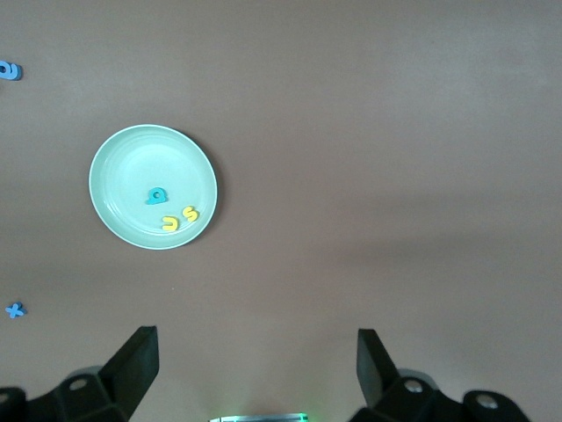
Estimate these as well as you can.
depth reading for pixel 294,207: 22.5 in.
depth at pixel 55,223: 22.2 in.
pixel 294,207 to pixel 247,40 straight line: 10.5 in.
d(pixel 156,237, pixel 431,306): 20.0 in.
pixel 156,237 camera depth: 22.3 in.
3D dist pixel 55,223 to pixel 128,309: 7.6 in.
pixel 545,179 distance from viewpoint: 22.6 in.
less depth (pixel 247,40 vs pixel 431,306): Pixel 247,40.
